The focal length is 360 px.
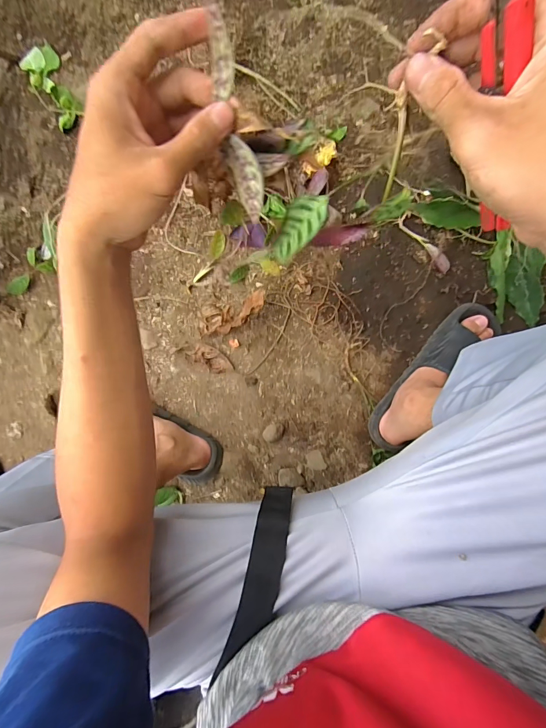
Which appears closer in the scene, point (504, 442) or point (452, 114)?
point (452, 114)

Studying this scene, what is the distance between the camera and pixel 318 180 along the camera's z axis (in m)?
0.620

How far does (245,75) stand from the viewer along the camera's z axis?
2.098ft

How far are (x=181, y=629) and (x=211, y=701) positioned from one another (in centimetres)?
7.6

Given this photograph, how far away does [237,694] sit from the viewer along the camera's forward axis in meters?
0.318

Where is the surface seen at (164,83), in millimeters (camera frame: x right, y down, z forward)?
(-70, -181, 241)

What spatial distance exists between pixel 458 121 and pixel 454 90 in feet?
0.060

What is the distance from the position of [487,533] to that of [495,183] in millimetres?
261

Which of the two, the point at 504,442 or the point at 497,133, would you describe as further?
the point at 504,442

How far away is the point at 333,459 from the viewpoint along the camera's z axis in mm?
656

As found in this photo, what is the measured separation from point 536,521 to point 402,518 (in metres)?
0.101

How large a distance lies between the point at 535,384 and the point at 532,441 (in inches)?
2.15

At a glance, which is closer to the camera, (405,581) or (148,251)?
(405,581)

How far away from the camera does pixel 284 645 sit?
30.0cm

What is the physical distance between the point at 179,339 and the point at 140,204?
0.457 m

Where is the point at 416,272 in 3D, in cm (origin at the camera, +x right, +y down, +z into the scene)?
(24.9, -15.9, 63.0)

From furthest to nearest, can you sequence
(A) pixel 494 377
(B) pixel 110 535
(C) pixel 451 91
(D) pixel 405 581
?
1. (A) pixel 494 377
2. (D) pixel 405 581
3. (B) pixel 110 535
4. (C) pixel 451 91

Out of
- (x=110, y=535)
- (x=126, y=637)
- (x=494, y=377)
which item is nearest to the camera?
(x=126, y=637)

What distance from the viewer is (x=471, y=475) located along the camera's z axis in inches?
11.79

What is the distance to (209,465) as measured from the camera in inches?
25.25

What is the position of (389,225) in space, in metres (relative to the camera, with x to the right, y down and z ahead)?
(0.201, -0.239, 0.627)

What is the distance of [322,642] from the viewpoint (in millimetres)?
289

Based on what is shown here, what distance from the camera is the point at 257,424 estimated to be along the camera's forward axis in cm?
66.3
